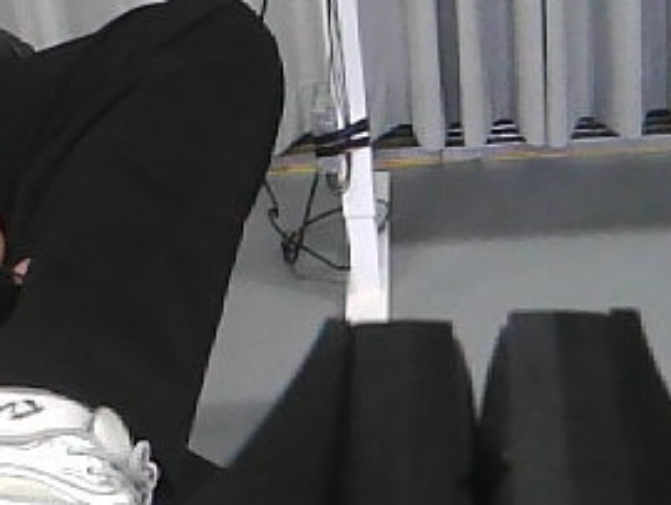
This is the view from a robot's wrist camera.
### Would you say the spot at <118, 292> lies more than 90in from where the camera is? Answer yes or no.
No

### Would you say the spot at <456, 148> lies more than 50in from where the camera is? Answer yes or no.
Yes

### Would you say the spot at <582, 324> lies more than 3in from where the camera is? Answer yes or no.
Yes

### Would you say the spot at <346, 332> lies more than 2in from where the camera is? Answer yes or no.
Yes

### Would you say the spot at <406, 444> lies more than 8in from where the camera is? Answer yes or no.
No

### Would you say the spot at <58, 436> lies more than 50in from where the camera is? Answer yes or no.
No

